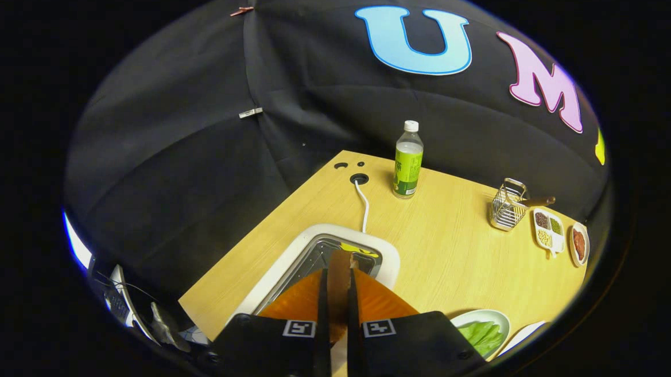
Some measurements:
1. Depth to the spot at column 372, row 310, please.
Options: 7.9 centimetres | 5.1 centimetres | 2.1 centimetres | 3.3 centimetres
7.9 centimetres
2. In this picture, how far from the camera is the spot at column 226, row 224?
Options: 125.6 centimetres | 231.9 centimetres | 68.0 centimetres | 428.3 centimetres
68.0 centimetres
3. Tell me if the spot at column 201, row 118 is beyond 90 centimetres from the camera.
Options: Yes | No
No
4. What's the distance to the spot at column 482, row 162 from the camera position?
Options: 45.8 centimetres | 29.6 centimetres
45.8 centimetres
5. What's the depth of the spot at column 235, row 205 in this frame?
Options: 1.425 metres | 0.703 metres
0.703 metres
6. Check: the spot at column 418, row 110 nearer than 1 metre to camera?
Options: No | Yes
Yes
